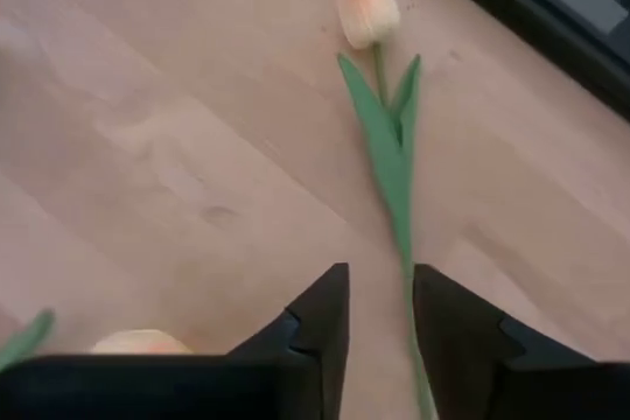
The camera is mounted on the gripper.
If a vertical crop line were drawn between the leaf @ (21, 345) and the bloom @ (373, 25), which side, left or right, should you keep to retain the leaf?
left
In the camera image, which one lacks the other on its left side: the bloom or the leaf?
the leaf
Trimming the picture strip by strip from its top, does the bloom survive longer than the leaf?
no
